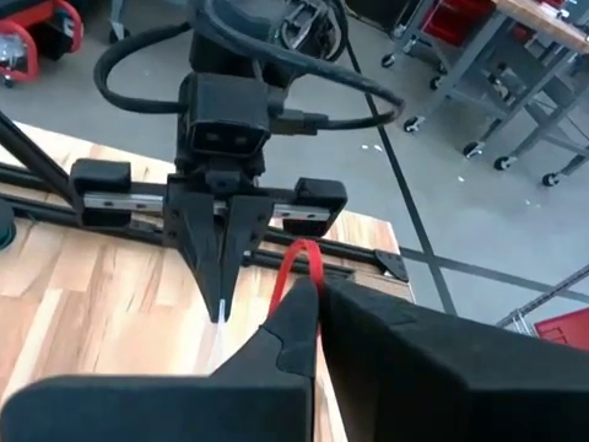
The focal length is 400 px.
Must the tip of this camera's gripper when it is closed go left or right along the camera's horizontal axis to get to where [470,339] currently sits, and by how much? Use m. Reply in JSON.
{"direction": "right", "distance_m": 0.020}

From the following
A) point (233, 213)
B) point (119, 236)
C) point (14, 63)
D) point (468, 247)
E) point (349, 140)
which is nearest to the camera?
point (233, 213)

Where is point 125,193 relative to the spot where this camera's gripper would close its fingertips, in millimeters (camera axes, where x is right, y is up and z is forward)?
(-118, 37, 150)

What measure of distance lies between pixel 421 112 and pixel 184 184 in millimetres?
3145

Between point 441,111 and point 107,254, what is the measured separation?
356.3 cm

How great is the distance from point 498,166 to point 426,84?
119.0cm

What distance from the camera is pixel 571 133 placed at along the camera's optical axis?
12.318 ft

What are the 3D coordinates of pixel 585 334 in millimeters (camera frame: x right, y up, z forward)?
(914, -357, 1275)

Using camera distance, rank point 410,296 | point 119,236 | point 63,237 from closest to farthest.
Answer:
1. point 63,237
2. point 119,236
3. point 410,296

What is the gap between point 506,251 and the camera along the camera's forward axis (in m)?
2.439

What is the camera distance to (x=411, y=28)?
157.03 inches

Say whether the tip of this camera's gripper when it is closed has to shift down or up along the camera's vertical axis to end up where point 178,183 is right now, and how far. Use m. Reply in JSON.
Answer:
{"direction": "up", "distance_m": 0.044}

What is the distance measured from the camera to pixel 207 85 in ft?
0.768

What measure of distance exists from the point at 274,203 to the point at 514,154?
345.0 cm

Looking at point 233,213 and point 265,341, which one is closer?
point 265,341

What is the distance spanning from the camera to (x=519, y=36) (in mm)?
3457

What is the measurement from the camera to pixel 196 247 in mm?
244

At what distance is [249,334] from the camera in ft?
1.791

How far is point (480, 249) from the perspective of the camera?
2327 mm

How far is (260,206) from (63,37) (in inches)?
80.52

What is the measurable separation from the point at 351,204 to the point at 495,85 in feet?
7.120

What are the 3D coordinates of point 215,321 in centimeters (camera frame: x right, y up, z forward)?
(-4.7, -5.9, 23.3)

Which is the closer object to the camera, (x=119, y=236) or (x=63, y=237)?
(x=63, y=237)

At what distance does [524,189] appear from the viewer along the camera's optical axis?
3.162 meters

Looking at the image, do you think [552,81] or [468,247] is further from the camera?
[552,81]

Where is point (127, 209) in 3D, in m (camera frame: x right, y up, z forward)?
(-0.116, 0.008, 0.270)

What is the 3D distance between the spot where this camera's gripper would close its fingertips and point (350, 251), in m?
0.611
